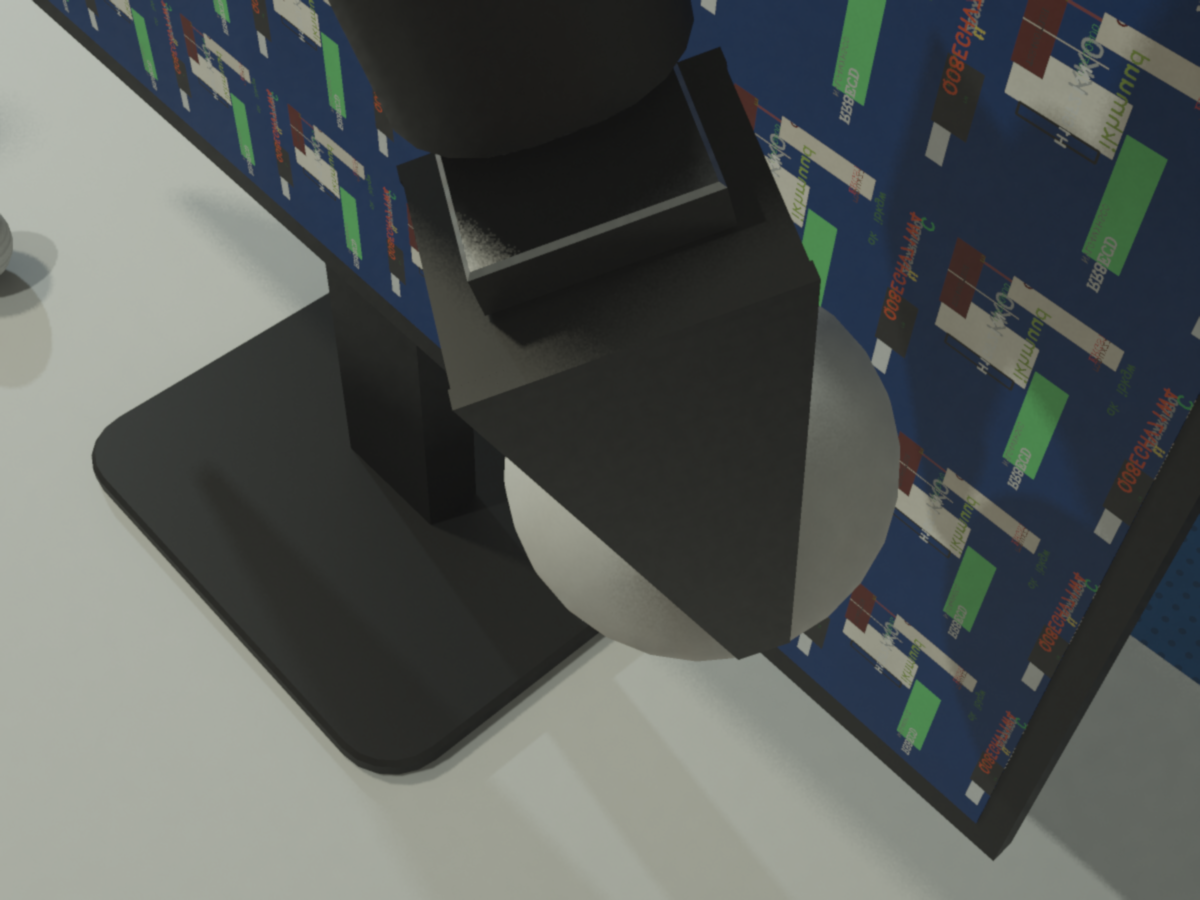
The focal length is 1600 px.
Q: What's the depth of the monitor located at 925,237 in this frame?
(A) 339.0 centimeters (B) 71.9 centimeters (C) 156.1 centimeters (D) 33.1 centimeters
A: D
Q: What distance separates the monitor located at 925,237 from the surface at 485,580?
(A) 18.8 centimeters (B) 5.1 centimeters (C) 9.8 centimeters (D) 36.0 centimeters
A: D
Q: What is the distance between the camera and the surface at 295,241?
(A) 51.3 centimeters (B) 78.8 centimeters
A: B
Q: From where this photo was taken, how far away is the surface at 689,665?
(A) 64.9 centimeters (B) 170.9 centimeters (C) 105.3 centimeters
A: A
